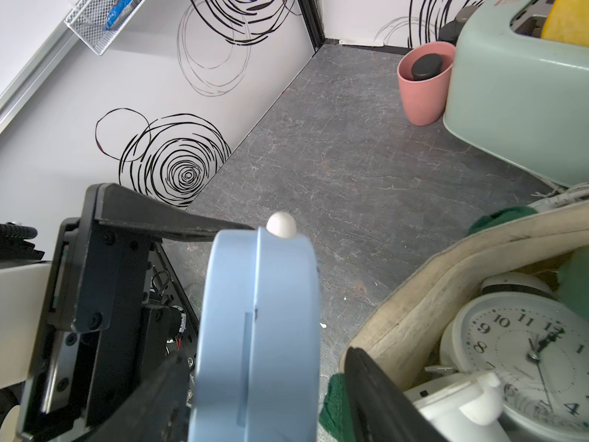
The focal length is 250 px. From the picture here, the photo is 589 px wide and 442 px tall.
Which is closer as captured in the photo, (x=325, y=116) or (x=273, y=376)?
(x=273, y=376)

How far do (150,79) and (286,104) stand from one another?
1.106 ft

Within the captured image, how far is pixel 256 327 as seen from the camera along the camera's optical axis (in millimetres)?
77

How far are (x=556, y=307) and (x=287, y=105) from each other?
2.012 ft

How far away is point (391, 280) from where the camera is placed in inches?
15.76

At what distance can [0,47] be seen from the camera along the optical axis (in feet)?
1.17

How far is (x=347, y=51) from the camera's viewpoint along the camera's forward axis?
2.161ft

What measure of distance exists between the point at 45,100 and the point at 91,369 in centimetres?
56.9

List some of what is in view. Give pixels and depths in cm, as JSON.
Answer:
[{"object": "white clock", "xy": [547, 355], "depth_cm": 21.8}]

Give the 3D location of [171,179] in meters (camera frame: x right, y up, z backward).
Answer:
(-0.354, 0.110, -0.671)

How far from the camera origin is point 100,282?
0.12 meters

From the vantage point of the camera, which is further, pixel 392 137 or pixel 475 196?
pixel 392 137

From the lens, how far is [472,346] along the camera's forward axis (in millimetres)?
235

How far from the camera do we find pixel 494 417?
0.17 meters

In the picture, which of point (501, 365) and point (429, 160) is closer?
point (501, 365)

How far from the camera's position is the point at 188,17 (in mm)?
524

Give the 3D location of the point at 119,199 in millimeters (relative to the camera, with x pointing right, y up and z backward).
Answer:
(-87, 10, -113)

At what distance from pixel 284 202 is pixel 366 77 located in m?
0.33
